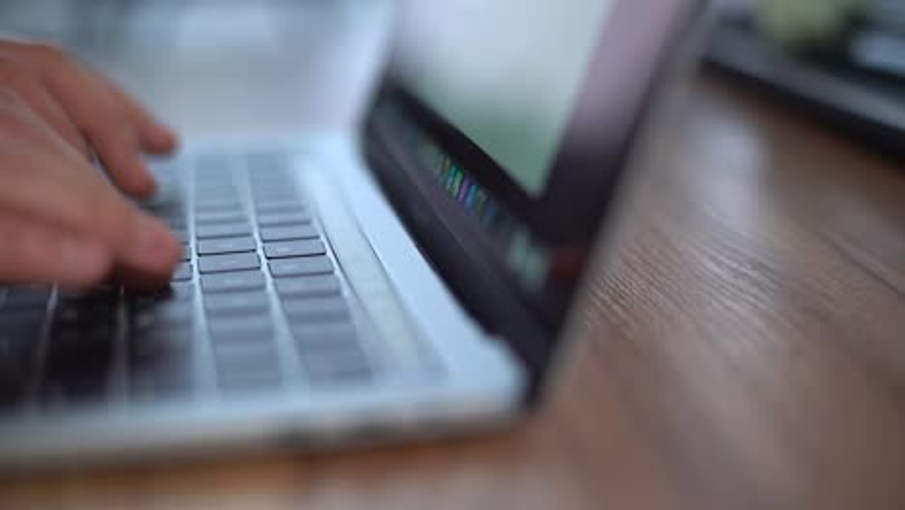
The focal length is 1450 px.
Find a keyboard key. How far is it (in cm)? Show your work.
Location: (337, 369)
Endpoints: (306, 369), (372, 369)
Span in the image = 372 − 306 = 66 px
Real span ≈ 1.5 cm
Depth = focal length × real span ÷ span in the image = 1450 × 1.5 ÷ 66 = 33.0 cm
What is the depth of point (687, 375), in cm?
36.0
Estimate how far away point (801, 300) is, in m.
0.405
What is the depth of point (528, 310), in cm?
34.4
